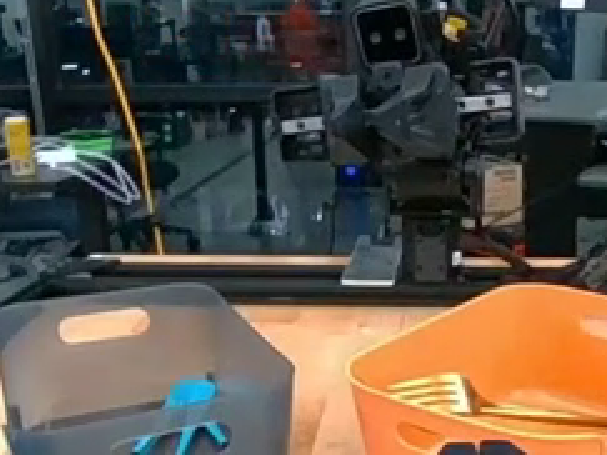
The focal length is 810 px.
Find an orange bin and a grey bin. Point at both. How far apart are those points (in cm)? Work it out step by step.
Orange bin: at (558, 348), depth ≈ 54.3 cm
Grey bin: at (86, 386), depth ≈ 54.4 cm
Gap in the image plane ≈ 31.8 cm
Depth gap = 54.4 - 54.3 = 0.1 cm
Total distance = sqrt(gap in the image plane^2 + depth gap^2) = sqrt(31.8^2 + 0.1^2) = 31.8 cm
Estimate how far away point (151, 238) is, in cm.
267.5
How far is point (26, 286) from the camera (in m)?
0.764
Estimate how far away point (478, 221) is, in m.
0.763
